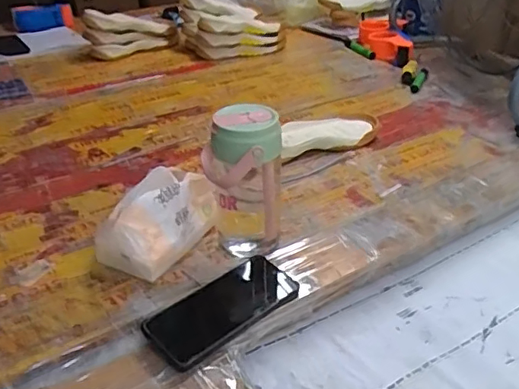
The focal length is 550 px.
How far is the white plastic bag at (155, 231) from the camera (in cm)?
69.5
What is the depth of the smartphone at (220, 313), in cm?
61.1
